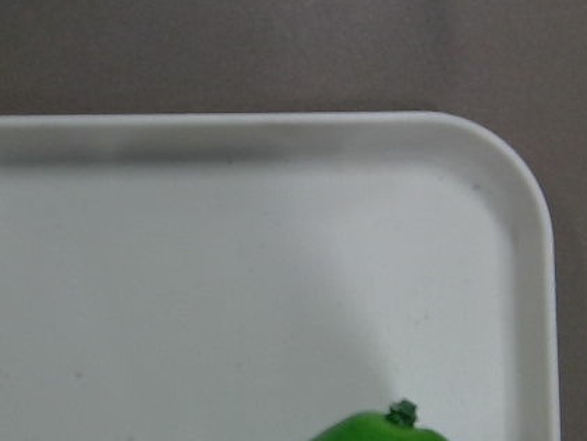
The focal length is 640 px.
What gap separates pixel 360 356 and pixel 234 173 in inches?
2.36

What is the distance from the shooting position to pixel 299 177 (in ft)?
0.574

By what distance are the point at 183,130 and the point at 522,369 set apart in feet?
0.367

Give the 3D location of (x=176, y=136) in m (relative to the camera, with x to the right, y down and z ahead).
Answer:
(-0.030, -0.021, 0.164)

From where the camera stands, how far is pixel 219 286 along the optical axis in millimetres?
170

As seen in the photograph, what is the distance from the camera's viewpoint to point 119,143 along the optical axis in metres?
0.164

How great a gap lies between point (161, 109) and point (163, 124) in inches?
0.53

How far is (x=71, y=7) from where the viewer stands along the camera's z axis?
0.558 feet

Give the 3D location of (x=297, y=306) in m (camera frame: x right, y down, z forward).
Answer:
(0.001, 0.023, 0.173)

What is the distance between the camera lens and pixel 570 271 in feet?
0.608

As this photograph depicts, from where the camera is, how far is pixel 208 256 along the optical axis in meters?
0.170

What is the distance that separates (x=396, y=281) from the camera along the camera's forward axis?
17.7cm

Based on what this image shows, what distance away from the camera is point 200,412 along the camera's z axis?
16.8 centimetres

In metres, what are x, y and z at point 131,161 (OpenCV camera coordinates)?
(-0.042, -0.015, 0.168)

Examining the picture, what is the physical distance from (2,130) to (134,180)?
33 millimetres

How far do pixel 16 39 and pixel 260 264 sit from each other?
0.085 metres

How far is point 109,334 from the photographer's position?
166 millimetres

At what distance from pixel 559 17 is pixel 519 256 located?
0.231ft
